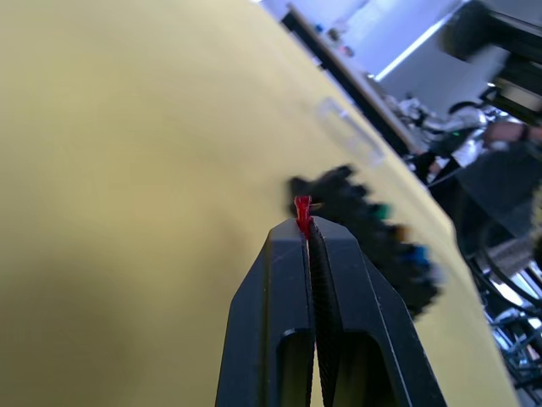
Which one is more in the foreground, point (356,225) or point (320,268)?
A: point (356,225) B: point (320,268)
B
Which one is more in the foreground, point (368,236) or point (91,263)?
A: point (91,263) B: point (368,236)
A
Which one is more in the foreground, point (329,192) or point (301,205)?
A: point (301,205) B: point (329,192)
A
